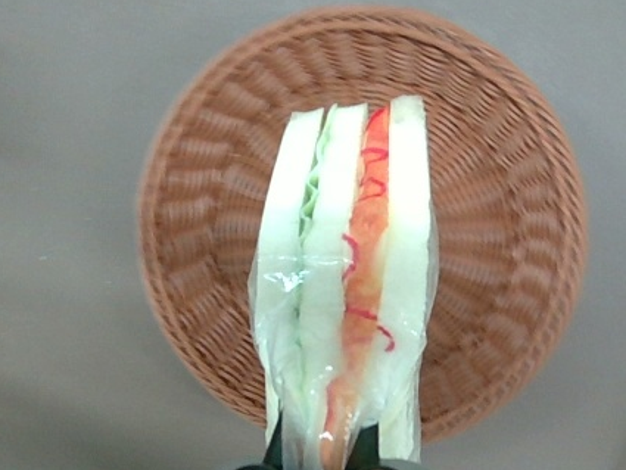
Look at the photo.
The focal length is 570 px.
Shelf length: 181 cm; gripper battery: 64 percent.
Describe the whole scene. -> A sandwich with white bread, a green layer and a red-orange layer is wrapped in clear plastic and held by a dark gripper at the bottom edge. Behind it is a round brown woven basket on a plain grey surface.
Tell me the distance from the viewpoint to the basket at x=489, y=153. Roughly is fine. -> About 39 centimeters
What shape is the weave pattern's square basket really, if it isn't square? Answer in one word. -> Round
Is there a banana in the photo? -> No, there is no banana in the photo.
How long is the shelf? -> The shelf is 181 cm long.
